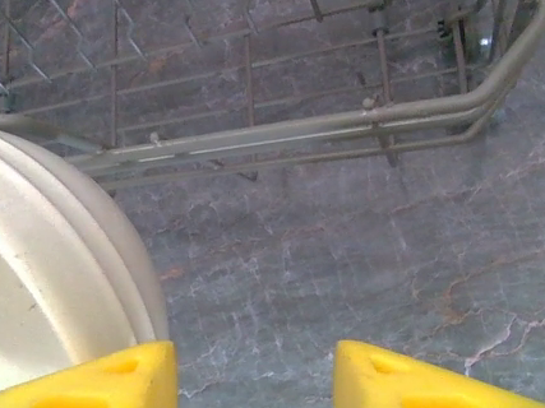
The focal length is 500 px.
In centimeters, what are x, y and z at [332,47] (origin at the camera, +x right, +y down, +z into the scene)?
(4.3, -11.2, 35.3)

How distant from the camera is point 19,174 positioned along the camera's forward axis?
9.3 centimetres

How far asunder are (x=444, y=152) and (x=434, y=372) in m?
0.26

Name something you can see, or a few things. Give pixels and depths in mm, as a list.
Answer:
- empty rack (262,28): 372 mm

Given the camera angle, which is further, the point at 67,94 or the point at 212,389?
the point at 67,94

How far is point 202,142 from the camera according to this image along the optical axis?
0.656 feet

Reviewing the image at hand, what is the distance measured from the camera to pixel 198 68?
38.5 centimetres

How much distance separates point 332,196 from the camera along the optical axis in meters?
0.34

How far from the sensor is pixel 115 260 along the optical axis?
9.8 cm

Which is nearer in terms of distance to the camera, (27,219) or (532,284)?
(27,219)

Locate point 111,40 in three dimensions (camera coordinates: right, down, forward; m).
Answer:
(-0.138, -0.141, 0.416)

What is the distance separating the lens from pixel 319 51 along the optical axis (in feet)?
1.17

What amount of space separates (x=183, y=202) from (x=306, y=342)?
5.32 inches

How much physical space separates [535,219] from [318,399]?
0.17 metres

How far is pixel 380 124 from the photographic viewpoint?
7.14 inches

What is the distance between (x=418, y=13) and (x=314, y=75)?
81mm

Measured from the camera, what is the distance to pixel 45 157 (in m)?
0.10

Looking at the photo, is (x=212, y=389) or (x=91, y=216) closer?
(x=91, y=216)
